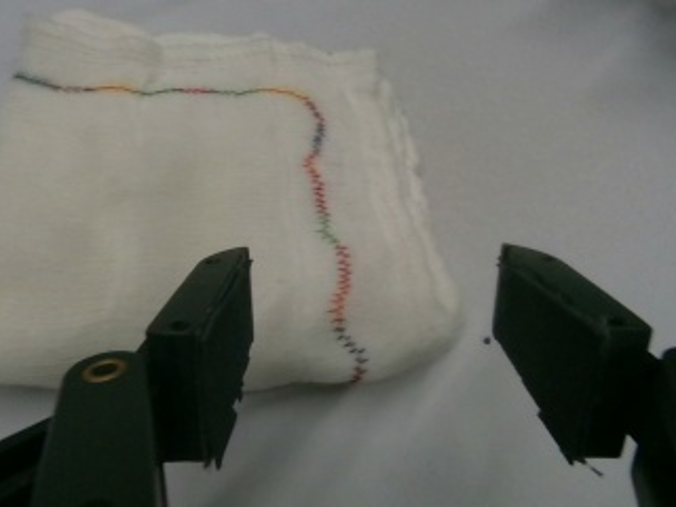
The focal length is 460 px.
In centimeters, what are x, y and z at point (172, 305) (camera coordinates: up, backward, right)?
(-0.9, -7.5, -2.7)

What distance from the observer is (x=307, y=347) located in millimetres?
126

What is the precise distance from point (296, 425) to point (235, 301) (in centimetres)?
5.9

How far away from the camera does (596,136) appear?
0.700 ft

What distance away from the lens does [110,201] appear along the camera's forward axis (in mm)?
138

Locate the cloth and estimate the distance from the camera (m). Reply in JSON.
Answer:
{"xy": [176, 222], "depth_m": 0.138}

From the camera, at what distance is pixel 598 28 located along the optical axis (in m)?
0.27

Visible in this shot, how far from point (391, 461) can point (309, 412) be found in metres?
0.03

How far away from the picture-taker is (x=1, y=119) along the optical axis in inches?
5.87

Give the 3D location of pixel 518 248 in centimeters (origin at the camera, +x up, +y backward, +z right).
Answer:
(0.1, -9.8, 3.8)

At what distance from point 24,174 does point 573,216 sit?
19.6 centimetres

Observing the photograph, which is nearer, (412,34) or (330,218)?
(330,218)

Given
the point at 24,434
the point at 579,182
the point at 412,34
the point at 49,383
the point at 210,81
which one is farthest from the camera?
the point at 412,34

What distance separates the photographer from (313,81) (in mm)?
184

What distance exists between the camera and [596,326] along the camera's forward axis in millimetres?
70

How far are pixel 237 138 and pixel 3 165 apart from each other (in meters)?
0.07

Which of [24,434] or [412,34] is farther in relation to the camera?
[412,34]

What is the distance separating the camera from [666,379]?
64 mm
